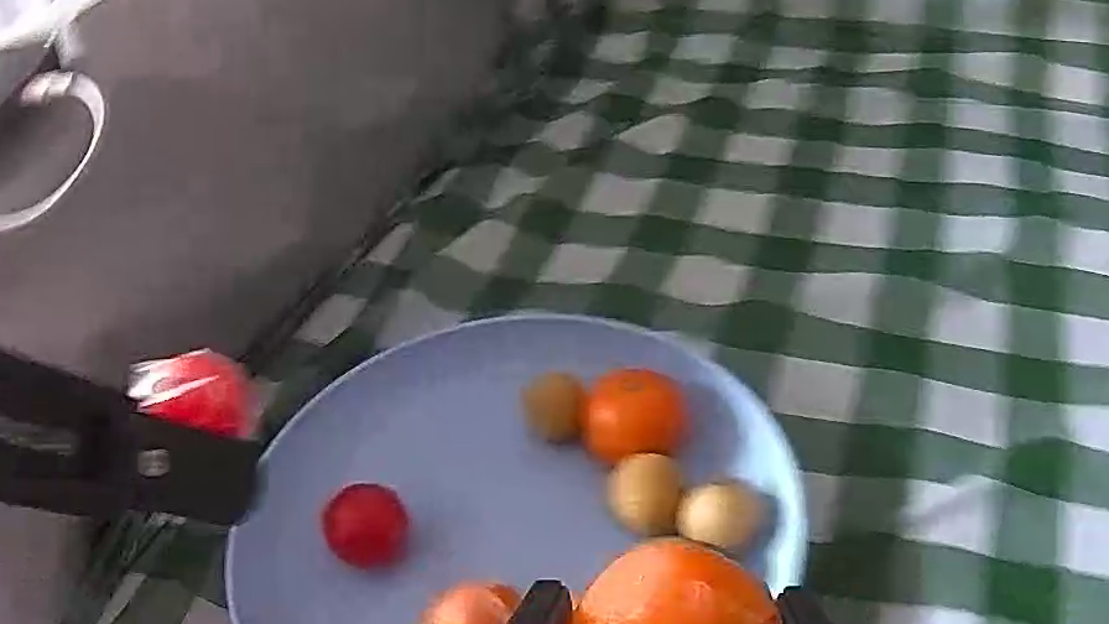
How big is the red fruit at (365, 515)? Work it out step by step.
True span ≈ 2.9 cm
Edge pixels: (365, 484), (365, 568)
Apparent span = 568 - 484 = 84 px
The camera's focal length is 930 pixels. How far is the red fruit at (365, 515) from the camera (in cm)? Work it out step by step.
Depth = focal length · true span / apparent span = 930 · 2.9 / 84 = 32.1 cm
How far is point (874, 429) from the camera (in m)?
0.352
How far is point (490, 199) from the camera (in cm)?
47.3
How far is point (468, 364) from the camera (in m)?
0.365
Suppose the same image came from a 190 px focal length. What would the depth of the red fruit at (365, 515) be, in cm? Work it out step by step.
Depth = focal length · true span / apparent span = 190 · 2.9 / 84 = 6.6 cm
